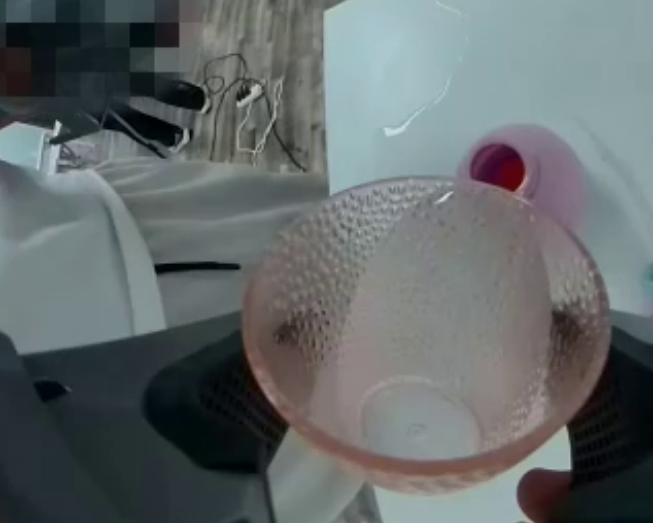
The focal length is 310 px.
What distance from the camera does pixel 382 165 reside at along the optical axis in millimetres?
299

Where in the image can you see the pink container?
(520, 176)

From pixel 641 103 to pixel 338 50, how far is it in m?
0.326

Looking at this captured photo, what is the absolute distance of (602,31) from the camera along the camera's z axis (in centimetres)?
14.1

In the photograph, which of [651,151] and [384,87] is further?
[384,87]

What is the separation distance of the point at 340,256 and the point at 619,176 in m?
0.232

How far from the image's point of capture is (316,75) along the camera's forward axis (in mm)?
1362

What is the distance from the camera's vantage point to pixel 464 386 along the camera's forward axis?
71 millimetres

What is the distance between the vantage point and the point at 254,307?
0.259 feet

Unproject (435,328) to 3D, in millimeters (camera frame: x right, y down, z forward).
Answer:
(25, 17, 73)

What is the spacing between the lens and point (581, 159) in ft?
0.586

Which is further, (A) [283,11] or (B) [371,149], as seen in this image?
(A) [283,11]

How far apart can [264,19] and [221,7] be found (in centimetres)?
69.2

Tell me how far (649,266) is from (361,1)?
40.8cm

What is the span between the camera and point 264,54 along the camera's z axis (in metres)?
1.598

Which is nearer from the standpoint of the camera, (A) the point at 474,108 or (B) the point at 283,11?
(A) the point at 474,108

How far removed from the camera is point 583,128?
0.566ft

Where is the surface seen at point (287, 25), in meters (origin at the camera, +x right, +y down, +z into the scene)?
(-0.304, -1.274, 1.478)
